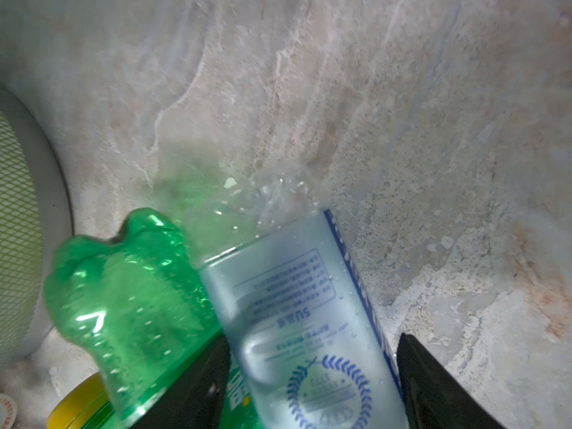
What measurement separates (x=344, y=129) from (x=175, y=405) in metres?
0.12

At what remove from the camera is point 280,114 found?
135 mm

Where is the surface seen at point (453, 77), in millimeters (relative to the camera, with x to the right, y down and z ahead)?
(83, -64, 111)

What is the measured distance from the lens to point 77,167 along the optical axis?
0.17 metres

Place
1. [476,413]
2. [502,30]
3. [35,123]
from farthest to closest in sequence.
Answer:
[35,123], [502,30], [476,413]

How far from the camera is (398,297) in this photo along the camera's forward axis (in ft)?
0.41

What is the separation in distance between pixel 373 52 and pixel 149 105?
13.3 centimetres

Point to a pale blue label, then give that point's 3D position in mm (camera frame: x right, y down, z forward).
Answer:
(293, 297), at (3, 27, 85)

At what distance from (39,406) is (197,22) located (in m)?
0.27

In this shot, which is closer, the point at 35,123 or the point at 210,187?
the point at 210,187

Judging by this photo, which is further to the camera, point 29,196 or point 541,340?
point 29,196

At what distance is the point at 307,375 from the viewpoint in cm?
8.4

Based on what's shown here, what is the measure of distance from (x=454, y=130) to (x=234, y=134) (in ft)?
0.38

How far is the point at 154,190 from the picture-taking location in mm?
158

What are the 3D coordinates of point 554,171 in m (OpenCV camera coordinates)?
(0.128, -0.019, 0.103)

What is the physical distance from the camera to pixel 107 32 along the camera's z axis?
0.16m

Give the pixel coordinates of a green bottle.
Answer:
[126,289]

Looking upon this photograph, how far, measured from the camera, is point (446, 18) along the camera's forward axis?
111mm

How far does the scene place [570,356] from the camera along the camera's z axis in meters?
0.11
